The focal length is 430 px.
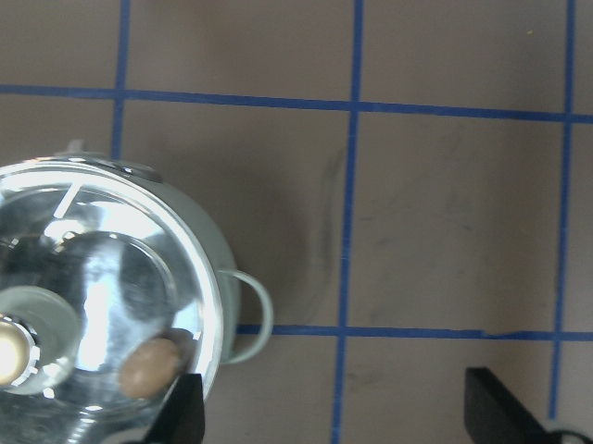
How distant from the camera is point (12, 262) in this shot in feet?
1.146

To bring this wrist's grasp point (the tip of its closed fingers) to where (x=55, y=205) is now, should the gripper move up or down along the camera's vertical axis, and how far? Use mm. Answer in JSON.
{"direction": "up", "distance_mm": 70}

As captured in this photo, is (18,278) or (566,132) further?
(566,132)

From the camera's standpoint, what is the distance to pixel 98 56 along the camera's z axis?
1.388 feet

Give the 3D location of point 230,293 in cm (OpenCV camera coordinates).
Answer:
(-5.8, 6.0, 34.6)

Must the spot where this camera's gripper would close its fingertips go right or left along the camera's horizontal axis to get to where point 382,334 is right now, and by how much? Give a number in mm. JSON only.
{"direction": "right", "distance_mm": 70}

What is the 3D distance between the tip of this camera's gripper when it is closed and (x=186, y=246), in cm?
18.7

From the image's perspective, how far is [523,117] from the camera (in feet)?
1.447

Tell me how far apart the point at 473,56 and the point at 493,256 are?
0.207 meters

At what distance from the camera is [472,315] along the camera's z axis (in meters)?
0.437

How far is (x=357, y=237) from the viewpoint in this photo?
43.3 centimetres

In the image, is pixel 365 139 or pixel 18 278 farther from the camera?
pixel 365 139

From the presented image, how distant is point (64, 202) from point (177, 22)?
0.709 feet

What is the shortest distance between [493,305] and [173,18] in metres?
0.434

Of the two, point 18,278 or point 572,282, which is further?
point 572,282

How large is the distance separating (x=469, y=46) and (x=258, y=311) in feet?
1.132

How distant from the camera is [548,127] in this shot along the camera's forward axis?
442 millimetres

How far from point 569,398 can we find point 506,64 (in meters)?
0.352

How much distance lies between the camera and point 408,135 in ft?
1.430

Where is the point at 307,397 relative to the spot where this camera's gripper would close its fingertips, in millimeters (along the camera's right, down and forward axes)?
(-6, 119, 269)

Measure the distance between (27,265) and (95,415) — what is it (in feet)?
0.447

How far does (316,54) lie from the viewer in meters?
0.432

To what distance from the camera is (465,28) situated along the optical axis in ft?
1.440

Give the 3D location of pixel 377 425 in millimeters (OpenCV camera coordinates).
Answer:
(76, 209, 431)

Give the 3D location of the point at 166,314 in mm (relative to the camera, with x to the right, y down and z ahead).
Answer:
(-116, 81, 364)
